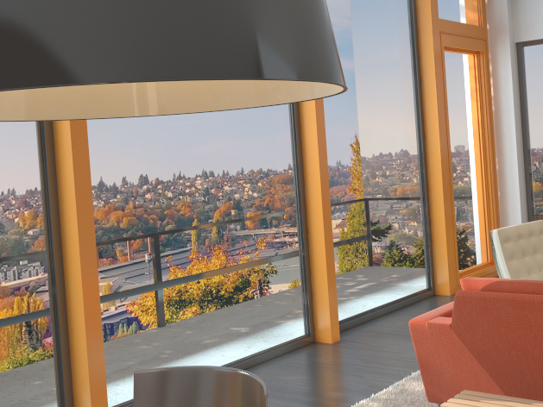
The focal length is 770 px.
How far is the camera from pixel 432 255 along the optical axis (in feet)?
24.9

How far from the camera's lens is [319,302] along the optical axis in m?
6.11

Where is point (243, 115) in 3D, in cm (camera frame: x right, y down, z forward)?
(-20, -65, 563)

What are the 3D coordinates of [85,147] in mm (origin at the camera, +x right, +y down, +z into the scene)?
(-1044, -316, 4378)

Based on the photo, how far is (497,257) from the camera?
5757 millimetres

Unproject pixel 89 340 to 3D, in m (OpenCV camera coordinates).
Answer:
(-1.01, 0.76, 4.40)

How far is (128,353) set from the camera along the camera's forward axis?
484 centimetres

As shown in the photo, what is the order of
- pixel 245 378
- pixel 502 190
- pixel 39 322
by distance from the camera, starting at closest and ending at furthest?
pixel 245 378, pixel 39 322, pixel 502 190

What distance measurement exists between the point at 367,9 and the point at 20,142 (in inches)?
146

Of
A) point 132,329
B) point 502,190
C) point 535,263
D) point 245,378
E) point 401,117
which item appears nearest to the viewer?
point 245,378

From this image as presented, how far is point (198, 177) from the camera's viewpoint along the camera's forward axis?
528 centimetres

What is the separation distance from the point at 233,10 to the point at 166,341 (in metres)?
4.46

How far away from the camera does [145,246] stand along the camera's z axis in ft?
16.2

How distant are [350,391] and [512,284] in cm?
165

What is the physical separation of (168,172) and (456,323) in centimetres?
224

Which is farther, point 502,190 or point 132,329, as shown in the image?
point 502,190

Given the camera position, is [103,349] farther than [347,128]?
No

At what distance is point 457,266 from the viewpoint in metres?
7.65

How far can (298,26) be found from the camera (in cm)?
84

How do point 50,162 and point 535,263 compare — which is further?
point 535,263

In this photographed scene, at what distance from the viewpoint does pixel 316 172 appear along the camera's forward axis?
6.00 meters

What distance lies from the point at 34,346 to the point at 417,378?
232 cm

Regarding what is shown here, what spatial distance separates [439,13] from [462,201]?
1.98 m
